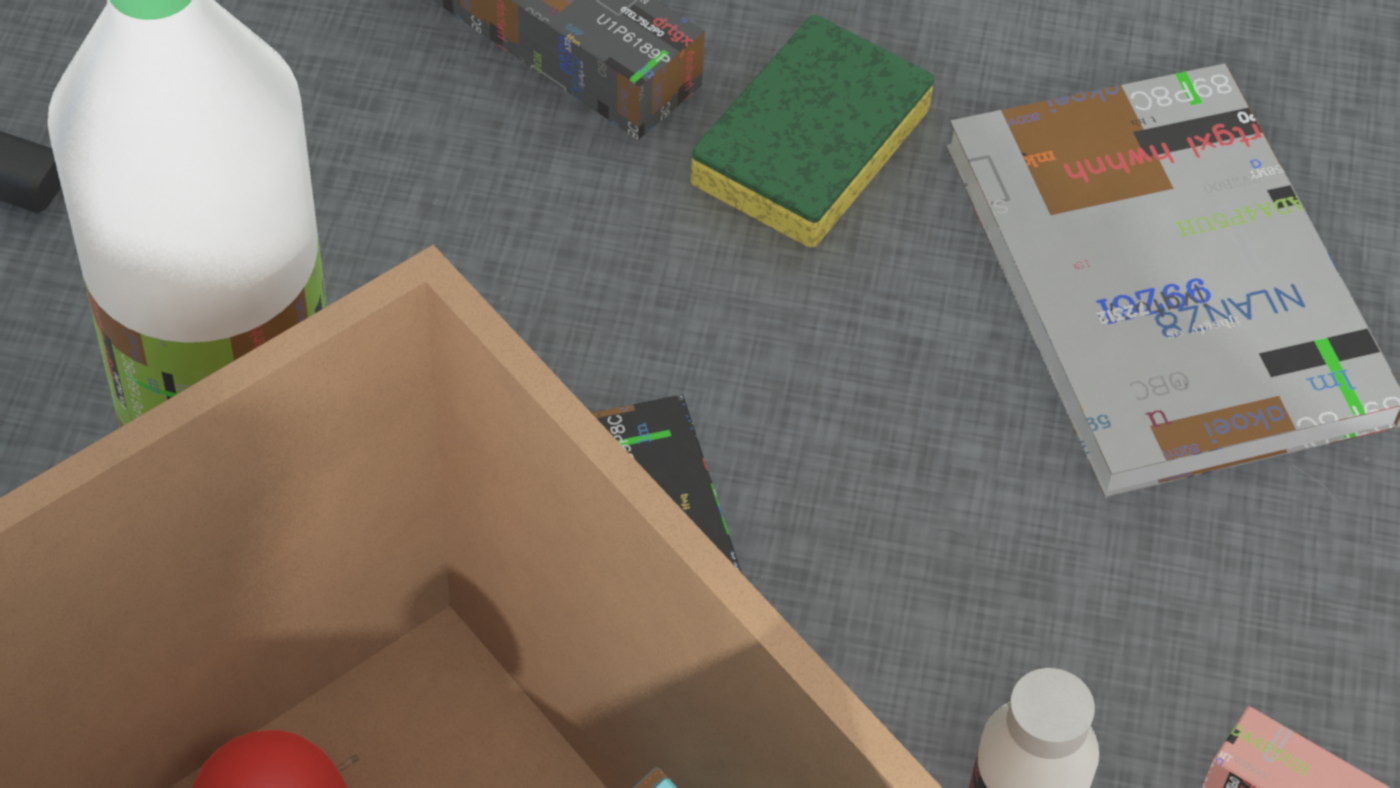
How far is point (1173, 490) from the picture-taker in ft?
3.832

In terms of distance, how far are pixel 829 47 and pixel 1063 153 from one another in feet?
0.392

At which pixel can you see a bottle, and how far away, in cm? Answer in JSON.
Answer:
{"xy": [1040, 736], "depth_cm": 97.5}

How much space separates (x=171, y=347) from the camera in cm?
100.7

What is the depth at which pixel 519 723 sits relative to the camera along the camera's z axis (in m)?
1.089

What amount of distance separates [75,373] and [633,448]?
0.247 m

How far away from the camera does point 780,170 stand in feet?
4.035

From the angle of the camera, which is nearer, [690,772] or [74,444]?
[690,772]

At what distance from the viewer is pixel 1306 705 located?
1.110 metres

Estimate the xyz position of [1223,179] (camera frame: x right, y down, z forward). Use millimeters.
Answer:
(237, -97, 1244)

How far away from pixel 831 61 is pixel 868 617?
0.284 metres

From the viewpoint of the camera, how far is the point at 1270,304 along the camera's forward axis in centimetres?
120.4

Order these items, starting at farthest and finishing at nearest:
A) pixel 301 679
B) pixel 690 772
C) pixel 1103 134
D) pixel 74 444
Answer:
pixel 1103 134 → pixel 74 444 → pixel 301 679 → pixel 690 772

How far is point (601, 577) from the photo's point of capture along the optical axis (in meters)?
0.953

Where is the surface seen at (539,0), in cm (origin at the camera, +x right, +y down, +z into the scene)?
(-7.4, -18.1, 126.5)

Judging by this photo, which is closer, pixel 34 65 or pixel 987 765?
pixel 987 765

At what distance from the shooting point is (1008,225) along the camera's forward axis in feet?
4.017

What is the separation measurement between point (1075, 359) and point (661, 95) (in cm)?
23.0
